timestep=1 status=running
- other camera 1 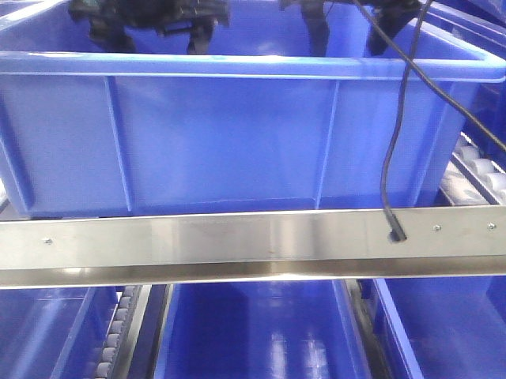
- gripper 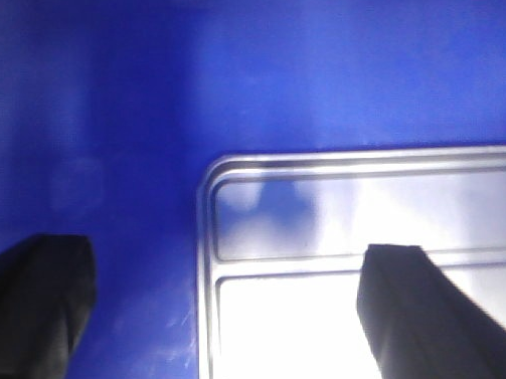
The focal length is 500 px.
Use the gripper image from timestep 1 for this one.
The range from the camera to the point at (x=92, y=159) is 22.8 centimetres.
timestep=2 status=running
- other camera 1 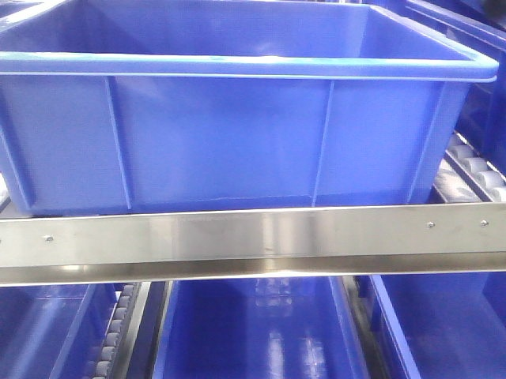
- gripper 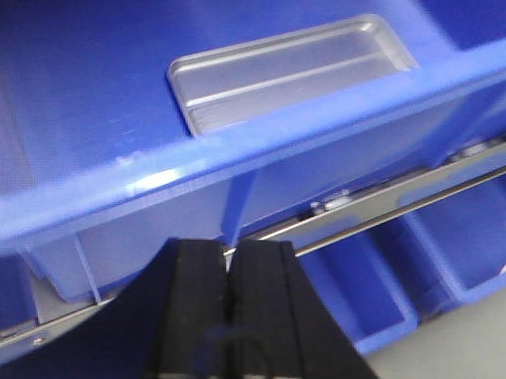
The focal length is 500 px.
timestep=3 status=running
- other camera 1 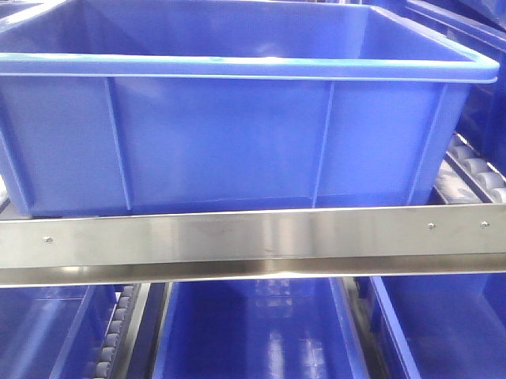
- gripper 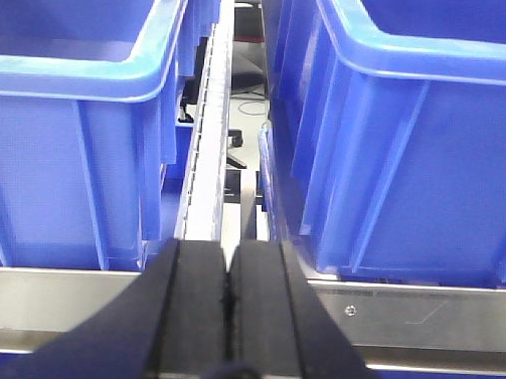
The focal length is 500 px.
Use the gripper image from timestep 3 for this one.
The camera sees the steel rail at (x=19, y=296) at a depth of 34.5 centimetres.
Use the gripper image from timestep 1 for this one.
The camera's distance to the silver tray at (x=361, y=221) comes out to 23.1 centimetres.
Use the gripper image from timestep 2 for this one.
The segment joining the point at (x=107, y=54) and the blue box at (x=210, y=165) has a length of 26.7 centimetres.
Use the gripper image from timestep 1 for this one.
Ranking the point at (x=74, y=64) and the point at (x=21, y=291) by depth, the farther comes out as the point at (x=74, y=64).
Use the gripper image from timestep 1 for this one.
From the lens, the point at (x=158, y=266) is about 22.6 centimetres away.
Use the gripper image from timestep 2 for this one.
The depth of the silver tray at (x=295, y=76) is 47.8 centimetres.
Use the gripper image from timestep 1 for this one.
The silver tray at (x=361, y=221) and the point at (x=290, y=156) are 4.4 centimetres apart.
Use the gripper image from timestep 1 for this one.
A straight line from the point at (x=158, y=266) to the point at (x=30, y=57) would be 11.5 centimetres long.
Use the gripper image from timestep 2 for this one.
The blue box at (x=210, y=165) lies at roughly 22.8 centimetres from the camera.
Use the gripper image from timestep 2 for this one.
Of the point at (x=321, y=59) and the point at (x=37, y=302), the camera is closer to the point at (x=37, y=302).
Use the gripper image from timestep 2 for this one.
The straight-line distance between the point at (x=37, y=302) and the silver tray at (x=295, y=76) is 30.1 centimetres.
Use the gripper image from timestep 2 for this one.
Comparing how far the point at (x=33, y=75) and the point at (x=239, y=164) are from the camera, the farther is the point at (x=33, y=75).
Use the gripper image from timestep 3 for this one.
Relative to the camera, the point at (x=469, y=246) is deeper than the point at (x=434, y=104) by 7.4 centimetres.
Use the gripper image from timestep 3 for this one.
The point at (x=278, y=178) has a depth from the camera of 41.1 centimetres.
